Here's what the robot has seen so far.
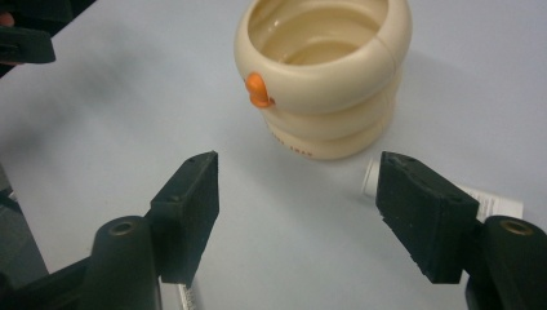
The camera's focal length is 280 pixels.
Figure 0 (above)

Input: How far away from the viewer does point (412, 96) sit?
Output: ~22.6 centimetres
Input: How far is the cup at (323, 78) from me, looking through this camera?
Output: ~13.7 centimetres
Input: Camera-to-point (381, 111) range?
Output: ~17.5 centimetres
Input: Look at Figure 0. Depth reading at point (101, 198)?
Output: ~26.3 centimetres
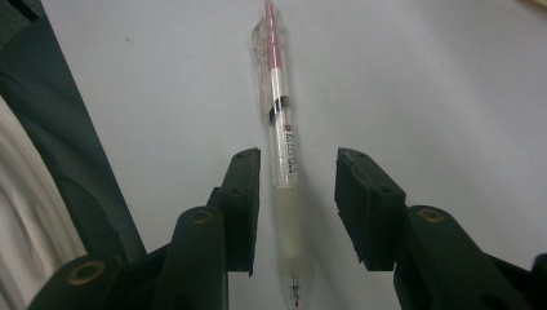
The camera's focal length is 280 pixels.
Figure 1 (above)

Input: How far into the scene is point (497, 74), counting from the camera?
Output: ~13.2 centimetres
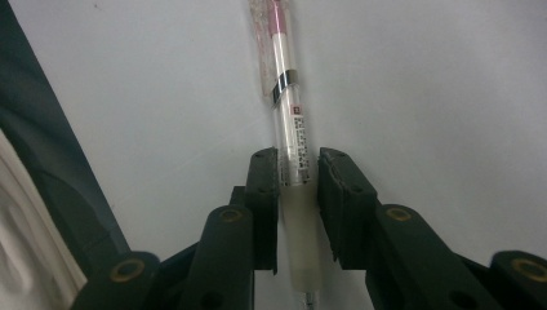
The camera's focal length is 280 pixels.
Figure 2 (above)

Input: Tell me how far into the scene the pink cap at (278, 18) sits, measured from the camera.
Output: ~11.2 centimetres
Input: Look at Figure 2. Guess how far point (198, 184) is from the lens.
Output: ~11.9 centimetres
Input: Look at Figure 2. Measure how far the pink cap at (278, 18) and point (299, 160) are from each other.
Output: ~6.1 centimetres
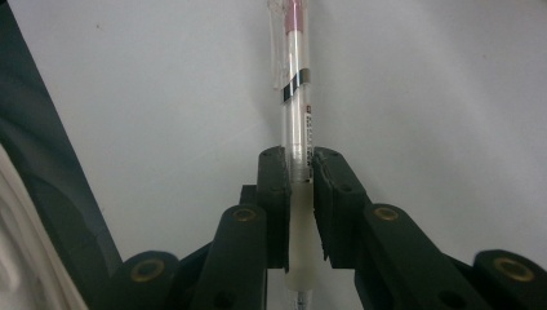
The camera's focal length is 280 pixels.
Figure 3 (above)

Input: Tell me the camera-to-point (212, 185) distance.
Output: ~12.9 centimetres
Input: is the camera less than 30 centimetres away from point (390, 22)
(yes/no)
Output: yes
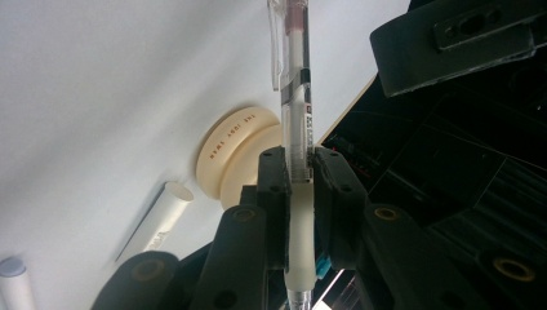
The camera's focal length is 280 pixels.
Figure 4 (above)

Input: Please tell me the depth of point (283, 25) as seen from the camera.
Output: ~9.1 centimetres
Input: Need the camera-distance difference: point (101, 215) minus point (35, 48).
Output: ~8.5 centimetres
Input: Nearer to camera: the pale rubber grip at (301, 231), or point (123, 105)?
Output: the pale rubber grip at (301, 231)
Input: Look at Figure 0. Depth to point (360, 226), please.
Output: ~19.6 centimetres
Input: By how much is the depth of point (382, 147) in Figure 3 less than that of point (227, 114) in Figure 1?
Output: 2.3 centimetres
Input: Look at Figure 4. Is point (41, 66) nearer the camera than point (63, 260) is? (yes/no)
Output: yes
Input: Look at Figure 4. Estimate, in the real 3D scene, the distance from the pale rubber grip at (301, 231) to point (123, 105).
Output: ~13.4 centimetres
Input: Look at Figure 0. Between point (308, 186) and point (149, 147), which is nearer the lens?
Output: point (308, 186)
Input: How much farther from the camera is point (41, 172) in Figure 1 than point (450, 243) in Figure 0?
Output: 10.1 centimetres
